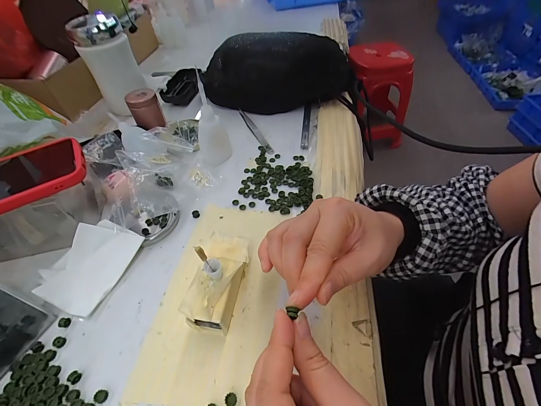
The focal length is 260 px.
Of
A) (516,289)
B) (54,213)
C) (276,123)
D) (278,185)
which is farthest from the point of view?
(276,123)

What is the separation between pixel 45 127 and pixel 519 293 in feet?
1.760

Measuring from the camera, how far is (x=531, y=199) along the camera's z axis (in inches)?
11.09

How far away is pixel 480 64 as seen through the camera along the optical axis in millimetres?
2065

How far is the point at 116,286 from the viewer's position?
0.863 feet

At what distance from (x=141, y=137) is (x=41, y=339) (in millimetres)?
248

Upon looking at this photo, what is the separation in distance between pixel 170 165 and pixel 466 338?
386 millimetres

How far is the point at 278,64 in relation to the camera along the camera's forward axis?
424 mm

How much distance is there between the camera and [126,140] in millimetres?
371

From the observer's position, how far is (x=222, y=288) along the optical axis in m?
0.223

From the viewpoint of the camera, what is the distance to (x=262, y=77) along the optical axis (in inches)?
17.02

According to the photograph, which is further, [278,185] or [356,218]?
[278,185]

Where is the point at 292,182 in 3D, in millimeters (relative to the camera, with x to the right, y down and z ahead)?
(29, -26, 346)

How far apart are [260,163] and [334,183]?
0.108m

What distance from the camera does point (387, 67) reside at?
1.348 metres

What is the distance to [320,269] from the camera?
172mm

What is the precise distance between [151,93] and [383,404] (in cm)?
45.8

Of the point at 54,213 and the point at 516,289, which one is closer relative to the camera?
the point at 516,289

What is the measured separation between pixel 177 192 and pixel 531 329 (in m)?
0.351

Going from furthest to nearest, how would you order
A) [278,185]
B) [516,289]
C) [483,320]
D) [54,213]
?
1. [278,185]
2. [54,213]
3. [483,320]
4. [516,289]

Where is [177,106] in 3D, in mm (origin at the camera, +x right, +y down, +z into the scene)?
(-176, -182, 496)

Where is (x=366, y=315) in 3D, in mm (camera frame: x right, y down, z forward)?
(86, 100, 235)

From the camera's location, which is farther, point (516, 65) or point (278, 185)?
point (516, 65)
